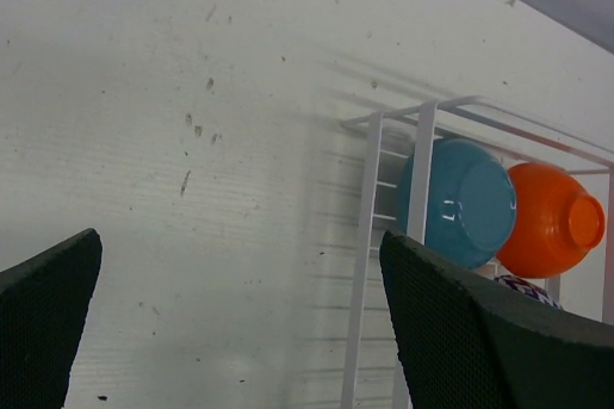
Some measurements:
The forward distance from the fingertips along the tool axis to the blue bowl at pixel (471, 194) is 15.0 centimeters.
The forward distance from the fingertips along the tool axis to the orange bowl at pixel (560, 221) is 15.8 centimeters.
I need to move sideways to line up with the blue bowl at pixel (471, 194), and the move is 17.2 centimeters to the right.
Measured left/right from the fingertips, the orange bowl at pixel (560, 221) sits 26.9 centimeters to the right.
